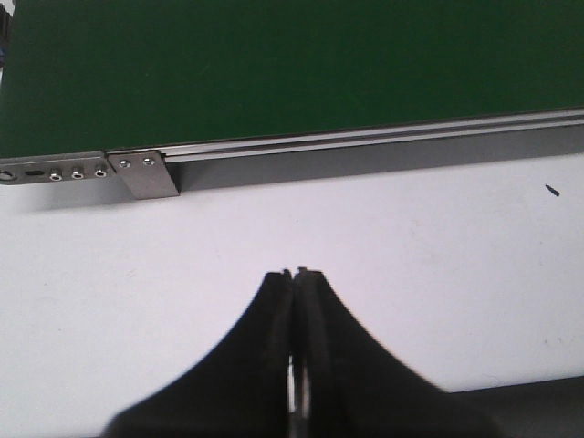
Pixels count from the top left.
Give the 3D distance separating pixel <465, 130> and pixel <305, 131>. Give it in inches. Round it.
About 5 in.
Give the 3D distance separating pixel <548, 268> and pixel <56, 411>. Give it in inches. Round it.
About 14 in.
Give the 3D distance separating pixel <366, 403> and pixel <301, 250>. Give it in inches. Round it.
About 11 in.
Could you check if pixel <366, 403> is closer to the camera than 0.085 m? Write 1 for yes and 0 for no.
1
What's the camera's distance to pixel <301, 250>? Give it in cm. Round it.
34 cm, roughly.
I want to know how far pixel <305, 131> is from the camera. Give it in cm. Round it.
Depth: 30 cm.
